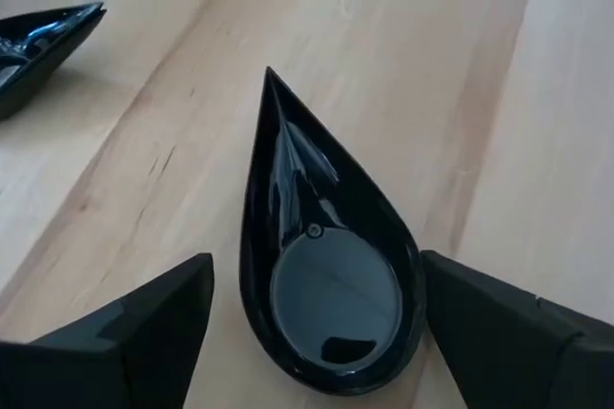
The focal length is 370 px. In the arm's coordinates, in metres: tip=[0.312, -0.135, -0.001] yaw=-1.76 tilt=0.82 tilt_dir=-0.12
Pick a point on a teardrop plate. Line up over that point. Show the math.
Teardrop plate: pixel (323, 256)
Going straight down, the gripper lands at: (318, 273)
Error right in the picture ≈ 0.001 m
Error up in the picture ≈ 0.004 m
Picture right, in the arm's axes = (cos(yaw), sin(yaw)) = (cos(-1.76), sin(-1.76)) = (-0.188, -0.982)
Picture up, in the arm's axes = (-sin(yaw), cos(yaw)) = (0.982, -0.188)
Move = error right × picture right + error up × picture up = 0.001 × (-0.188, -0.982) + 0.004 × (0.982, -0.188) = (0.004, -0.002) m
Goal = tip + move = (0.312, -0.135) + (0.004, -0.002) = (0.316, -0.137) m
Distance to move = √(0.004² + (-0.002)²) = 0.004 m
Lined up already (within 0.02 m)? 0.004 < 0.02, so yes
